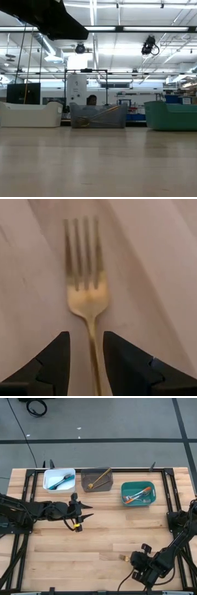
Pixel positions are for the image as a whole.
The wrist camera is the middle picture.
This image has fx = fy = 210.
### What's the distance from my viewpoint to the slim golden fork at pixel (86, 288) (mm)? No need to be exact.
132

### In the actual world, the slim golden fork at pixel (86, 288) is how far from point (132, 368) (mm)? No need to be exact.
69

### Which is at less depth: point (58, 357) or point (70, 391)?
point (58, 357)

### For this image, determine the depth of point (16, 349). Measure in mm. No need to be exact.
122

